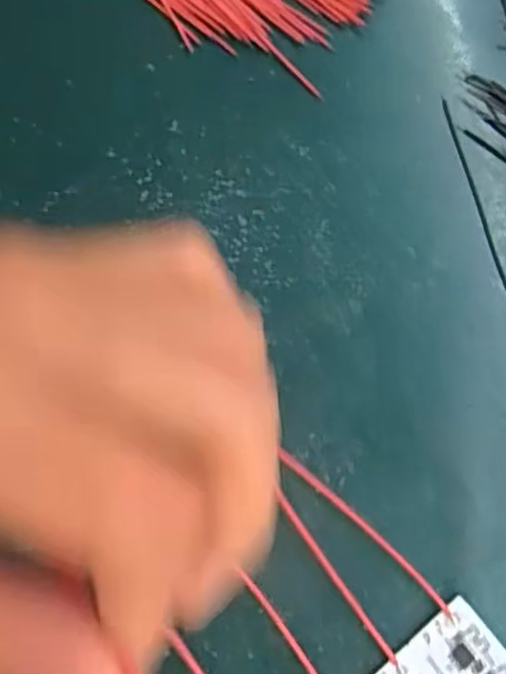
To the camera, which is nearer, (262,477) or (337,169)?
(262,477)

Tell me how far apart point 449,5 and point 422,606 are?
21.1 centimetres

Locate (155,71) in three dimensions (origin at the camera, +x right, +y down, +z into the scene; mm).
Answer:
(-33, -94, 242)

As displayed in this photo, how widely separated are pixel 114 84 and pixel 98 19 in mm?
28

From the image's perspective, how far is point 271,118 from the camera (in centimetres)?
23.1

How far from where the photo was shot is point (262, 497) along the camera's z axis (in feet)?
0.426

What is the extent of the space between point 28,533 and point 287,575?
0.293 ft

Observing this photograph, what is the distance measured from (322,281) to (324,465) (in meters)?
0.057

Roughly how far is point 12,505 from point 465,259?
0.152m

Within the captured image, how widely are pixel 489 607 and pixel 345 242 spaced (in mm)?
113

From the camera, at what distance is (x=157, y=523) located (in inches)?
4.54

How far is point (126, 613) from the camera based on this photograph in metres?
0.118

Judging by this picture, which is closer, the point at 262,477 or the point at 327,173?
the point at 262,477

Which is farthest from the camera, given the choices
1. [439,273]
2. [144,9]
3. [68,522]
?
[144,9]

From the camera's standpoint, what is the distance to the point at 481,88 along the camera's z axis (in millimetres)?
230

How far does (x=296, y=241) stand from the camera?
21.5 cm

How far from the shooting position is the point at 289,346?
0.204 m

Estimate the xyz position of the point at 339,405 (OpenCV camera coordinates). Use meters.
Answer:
(0.026, 0.019, 0.195)

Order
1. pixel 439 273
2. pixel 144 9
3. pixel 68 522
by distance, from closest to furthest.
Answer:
pixel 68 522, pixel 439 273, pixel 144 9

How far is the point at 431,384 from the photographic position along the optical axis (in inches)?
7.69

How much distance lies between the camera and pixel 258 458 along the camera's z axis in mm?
128

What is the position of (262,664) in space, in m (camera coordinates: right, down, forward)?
(0.004, 0.082, 0.175)
